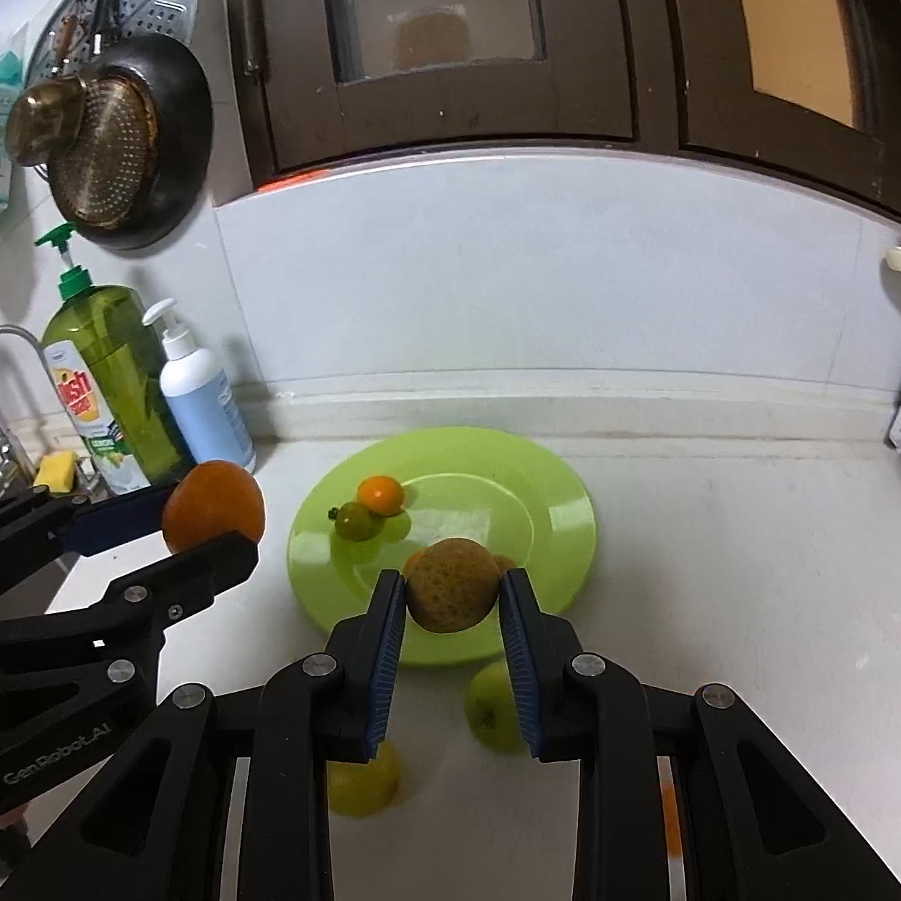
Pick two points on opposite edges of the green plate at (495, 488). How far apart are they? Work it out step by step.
Real size ≈ 21.9 cm
Edges: (289, 538), (592, 511)
Apparent size = √((592 - 289)² + (538 - 511)²) = 304 px
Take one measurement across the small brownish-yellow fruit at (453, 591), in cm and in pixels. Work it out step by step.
Real size ≈ 2.6 cm
Edges: (453, 538), (453, 632)
Apparent size = 632 - 538 = 94 px
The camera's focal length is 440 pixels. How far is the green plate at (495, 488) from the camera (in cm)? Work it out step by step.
Distance = focal length · real size / apparent size = 440 · 21.9 / 304 = 31.7 cm
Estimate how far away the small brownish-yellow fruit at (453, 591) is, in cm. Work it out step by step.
Distance = focal length · real size / apparent size = 440 · 2.6 / 94 = 12.2 cm
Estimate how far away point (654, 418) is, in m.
0.372
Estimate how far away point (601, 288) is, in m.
0.319
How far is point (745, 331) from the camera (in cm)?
31.7
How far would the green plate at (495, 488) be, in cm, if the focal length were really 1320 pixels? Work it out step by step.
Distance = focal length · real size / apparent size = 1320 · 21.9 / 304 = 95.1 cm
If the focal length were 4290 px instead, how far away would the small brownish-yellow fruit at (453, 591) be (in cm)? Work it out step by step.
Distance = focal length · real size / apparent size = 4290 · 2.6 / 94 = 118.7 cm
